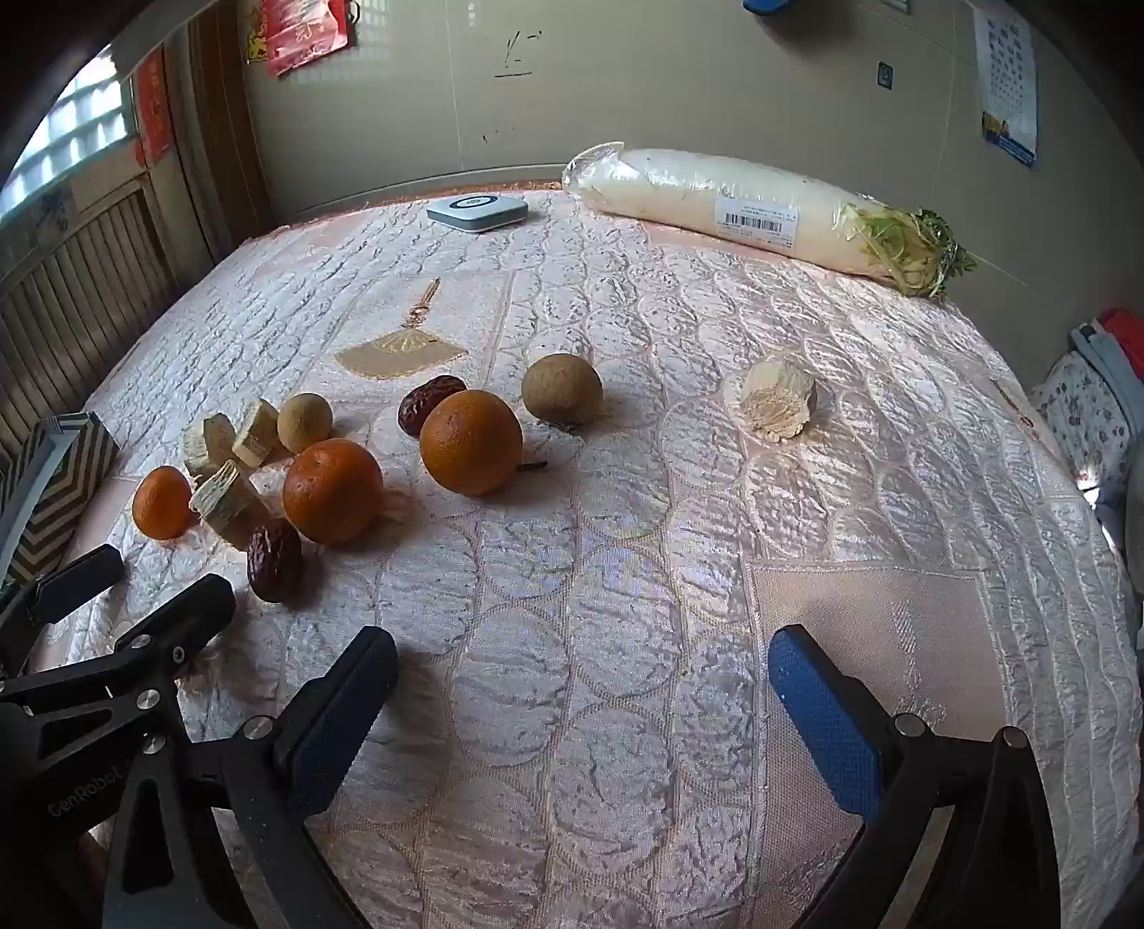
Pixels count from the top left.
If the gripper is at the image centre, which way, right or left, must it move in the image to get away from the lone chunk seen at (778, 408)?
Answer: Left.
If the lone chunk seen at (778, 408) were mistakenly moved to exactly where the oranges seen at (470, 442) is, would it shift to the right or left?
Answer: Left.
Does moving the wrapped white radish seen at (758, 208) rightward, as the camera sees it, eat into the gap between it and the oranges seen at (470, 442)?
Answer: No.
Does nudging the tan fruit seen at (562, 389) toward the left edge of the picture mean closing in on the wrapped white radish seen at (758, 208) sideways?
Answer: No.
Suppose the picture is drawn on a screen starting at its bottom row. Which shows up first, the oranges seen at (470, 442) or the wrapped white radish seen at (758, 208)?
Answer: The oranges.
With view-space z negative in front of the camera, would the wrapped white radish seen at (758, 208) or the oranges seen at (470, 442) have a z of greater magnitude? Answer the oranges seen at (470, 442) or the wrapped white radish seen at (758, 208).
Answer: The wrapped white radish.
